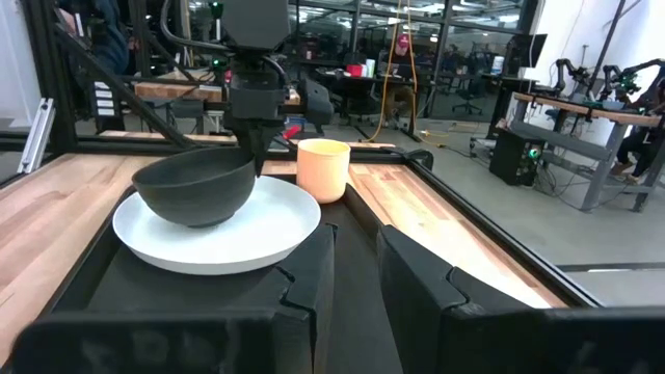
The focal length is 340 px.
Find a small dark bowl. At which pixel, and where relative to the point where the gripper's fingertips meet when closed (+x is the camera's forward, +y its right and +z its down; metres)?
(195, 189), offset (0.251, -0.154, -0.017)

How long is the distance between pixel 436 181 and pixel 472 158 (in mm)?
3256

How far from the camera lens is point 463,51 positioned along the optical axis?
4312mm

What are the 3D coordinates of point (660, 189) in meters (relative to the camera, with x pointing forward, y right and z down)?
(3.178, 3.133, 0.017)

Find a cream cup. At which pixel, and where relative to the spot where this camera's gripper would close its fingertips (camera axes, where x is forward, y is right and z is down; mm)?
(323, 169), offset (427, -21, -47)

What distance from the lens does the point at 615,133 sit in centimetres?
238.1

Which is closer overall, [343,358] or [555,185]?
[343,358]

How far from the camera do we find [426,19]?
160.51 inches

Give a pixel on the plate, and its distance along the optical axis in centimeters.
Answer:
(250, 234), 43.4 centimeters

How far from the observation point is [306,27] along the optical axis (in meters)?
3.99

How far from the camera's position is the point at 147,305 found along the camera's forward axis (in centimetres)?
31.4

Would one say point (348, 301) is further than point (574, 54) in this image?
No

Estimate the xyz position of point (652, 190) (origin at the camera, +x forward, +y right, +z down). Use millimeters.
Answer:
(2710, 2606, 23)

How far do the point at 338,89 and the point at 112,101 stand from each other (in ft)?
7.78

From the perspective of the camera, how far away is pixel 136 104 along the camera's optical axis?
0.66 m

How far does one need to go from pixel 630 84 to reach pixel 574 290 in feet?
10.31

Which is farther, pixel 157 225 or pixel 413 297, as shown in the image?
pixel 157 225

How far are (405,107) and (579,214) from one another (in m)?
2.03

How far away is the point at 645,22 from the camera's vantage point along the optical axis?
3082 millimetres

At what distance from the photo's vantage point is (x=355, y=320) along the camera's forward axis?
326 mm
